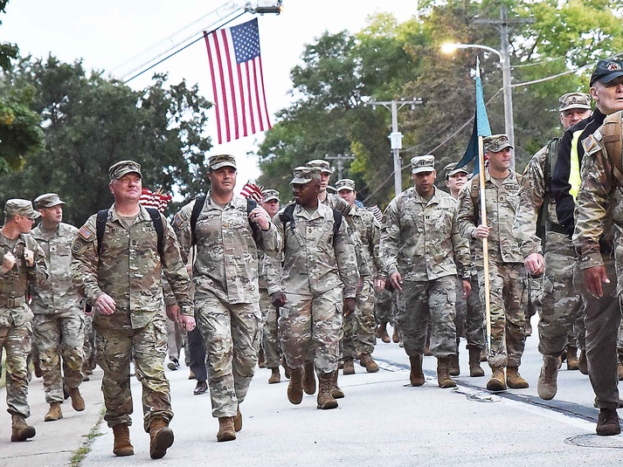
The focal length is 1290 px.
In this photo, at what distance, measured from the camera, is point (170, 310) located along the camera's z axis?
390 inches

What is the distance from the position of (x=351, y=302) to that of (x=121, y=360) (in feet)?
11.4

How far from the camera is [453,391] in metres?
11.9

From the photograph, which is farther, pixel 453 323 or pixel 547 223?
pixel 453 323

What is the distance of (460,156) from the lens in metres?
57.2

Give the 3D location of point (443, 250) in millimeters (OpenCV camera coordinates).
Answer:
(1318, 166, 12991)

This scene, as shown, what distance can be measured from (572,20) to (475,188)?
183ft

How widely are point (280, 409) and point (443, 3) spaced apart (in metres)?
62.8

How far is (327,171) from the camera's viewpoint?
12858 millimetres

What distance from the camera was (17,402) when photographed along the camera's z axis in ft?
37.6

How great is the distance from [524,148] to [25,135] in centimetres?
3449

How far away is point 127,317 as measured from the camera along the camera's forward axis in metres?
9.61

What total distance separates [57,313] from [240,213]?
4170mm

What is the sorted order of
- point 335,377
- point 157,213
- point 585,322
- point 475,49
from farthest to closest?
point 475,49 > point 335,377 > point 157,213 > point 585,322

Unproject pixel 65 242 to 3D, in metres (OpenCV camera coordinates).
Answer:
(-2.75, 0.10, 14.46)

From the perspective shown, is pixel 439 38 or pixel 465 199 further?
pixel 439 38

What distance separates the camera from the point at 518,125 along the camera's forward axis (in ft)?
201

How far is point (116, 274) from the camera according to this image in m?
9.69

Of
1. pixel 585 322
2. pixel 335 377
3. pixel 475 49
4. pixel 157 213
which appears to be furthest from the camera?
pixel 475 49

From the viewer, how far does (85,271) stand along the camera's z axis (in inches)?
376

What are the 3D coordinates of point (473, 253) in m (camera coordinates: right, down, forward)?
(1.70, 0.21, 13.71)

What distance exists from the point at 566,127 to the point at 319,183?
9.57ft

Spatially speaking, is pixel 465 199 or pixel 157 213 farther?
pixel 465 199
